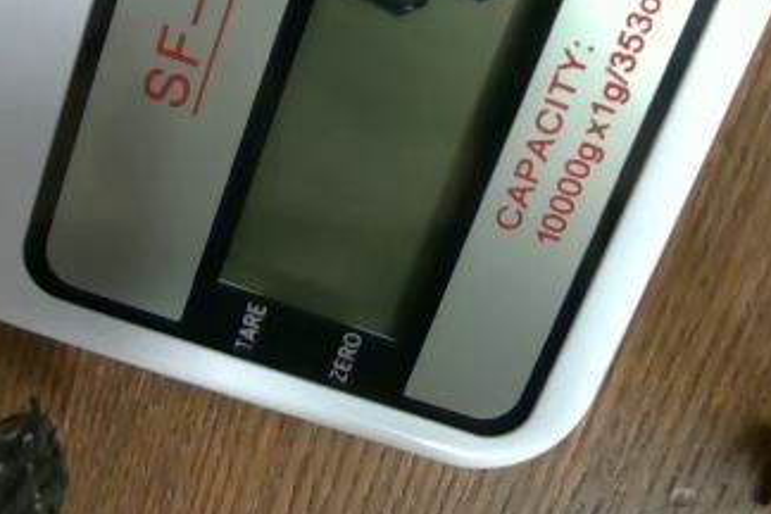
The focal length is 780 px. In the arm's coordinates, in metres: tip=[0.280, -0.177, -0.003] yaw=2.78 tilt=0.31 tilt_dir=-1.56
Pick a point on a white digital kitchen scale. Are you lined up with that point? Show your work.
White digital kitchen scale: at (222, 55)
Where the gripper would land: (435, 438)
Gap right in the image ≈ -0.019 m
Gap up in the image ≈ 0.050 m
Image right, in the arm's axes = (cos(yaw), sin(yaw)) = (cos(2.78), sin(2.78)) = (-0.935, 0.354)
Image up, in the arm's axes = (-sin(yaw), cos(yaw)) = (-0.354, -0.935)
Move = gap right × image right + gap up × image up = -0.019 × (-0.935, 0.354) + 0.050 × (-0.354, -0.935) = (0.000, -0.053) m
Target = tip + move = (0.280, -0.177) + (0.000, -0.053) = (0.280, -0.230) m
Distance to move = √(0.000² + (-0.053)²) = 0.053 m
Lined up (within 0.02 m)? 0.053 ≥ 0.02, so no
